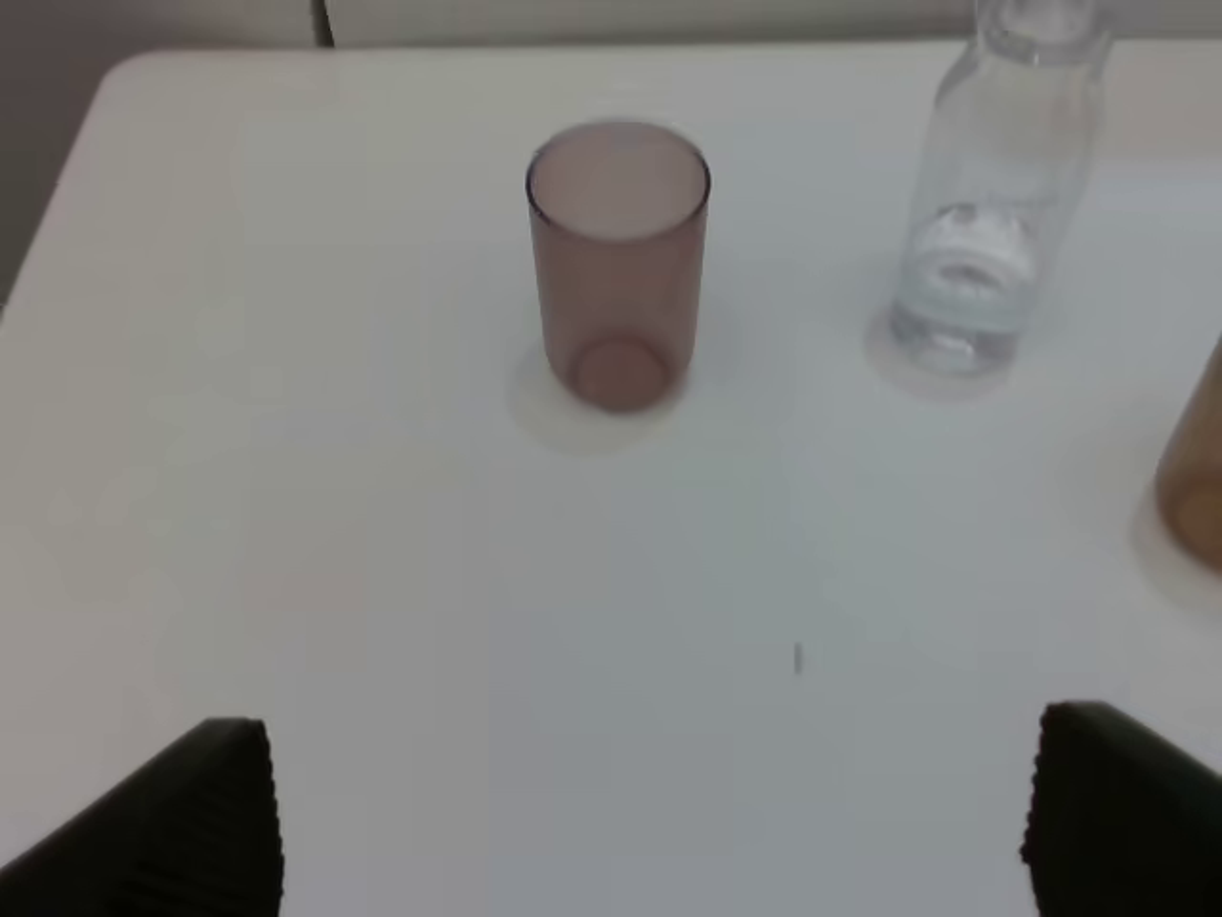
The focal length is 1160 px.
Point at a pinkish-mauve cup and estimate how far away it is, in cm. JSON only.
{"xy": [619, 258], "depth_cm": 40.8}
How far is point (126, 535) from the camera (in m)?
0.439
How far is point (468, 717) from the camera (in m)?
0.386
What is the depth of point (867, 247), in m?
0.540
